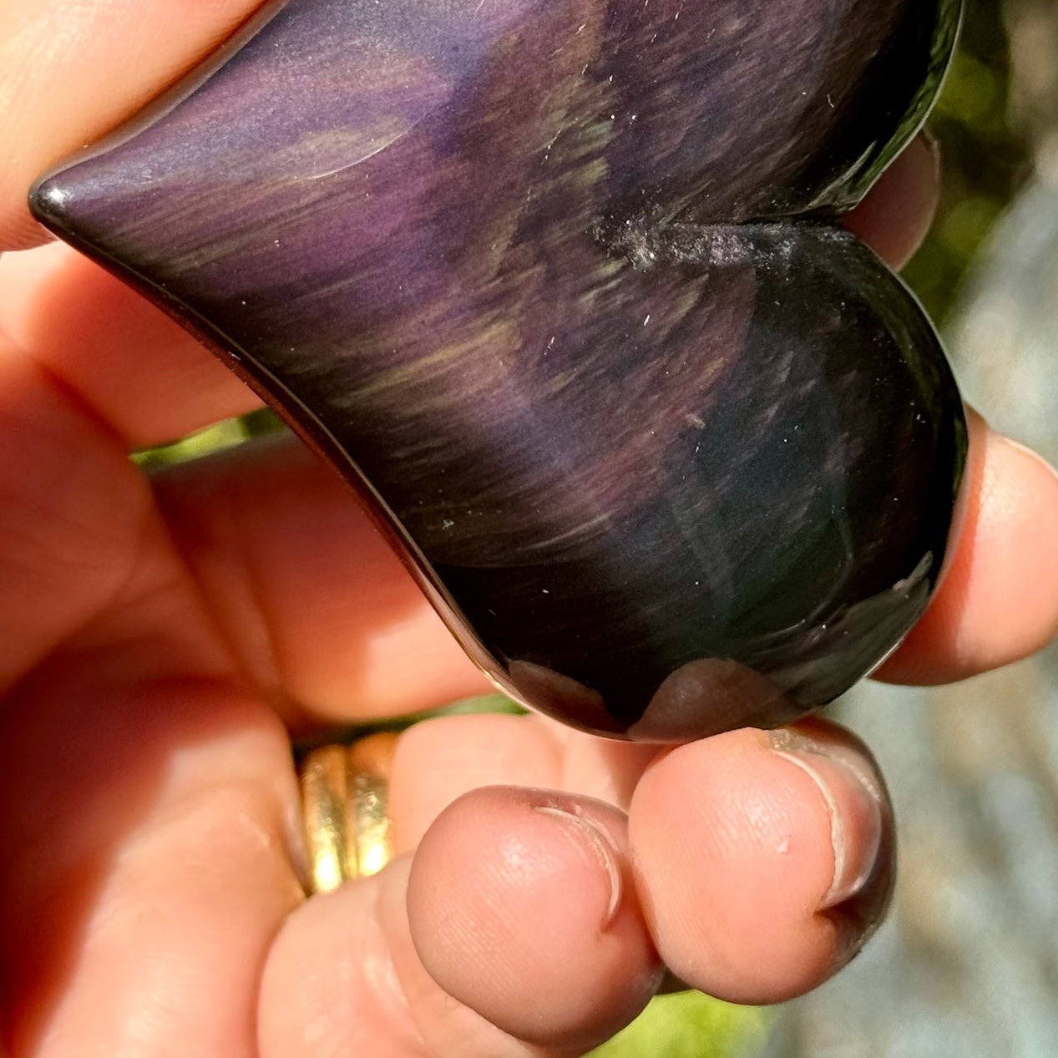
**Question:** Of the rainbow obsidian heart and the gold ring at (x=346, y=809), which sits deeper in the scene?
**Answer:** the gold ring

